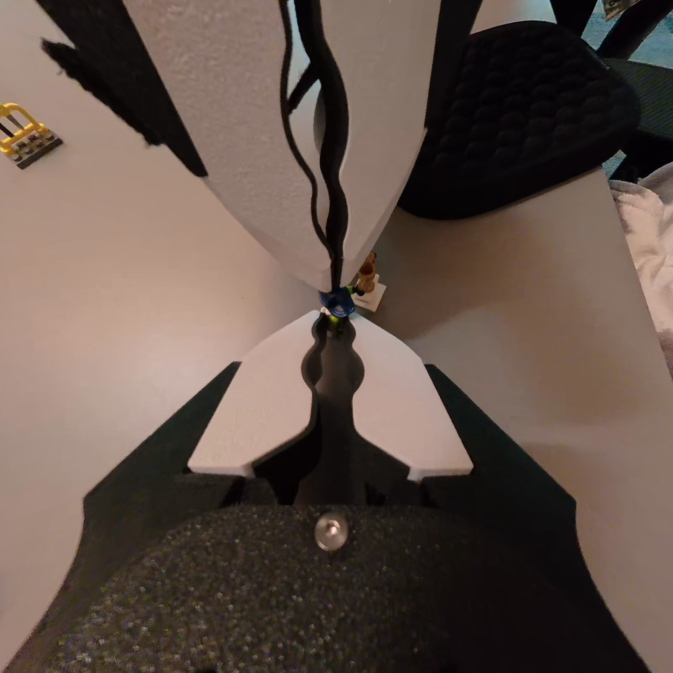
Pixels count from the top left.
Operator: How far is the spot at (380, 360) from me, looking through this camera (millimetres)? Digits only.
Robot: 97
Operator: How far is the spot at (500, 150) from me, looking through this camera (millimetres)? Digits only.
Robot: 168
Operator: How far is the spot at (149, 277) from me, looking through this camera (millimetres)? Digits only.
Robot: 165
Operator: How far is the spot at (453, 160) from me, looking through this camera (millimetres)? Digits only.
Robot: 166
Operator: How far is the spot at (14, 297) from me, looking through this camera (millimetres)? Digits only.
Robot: 160
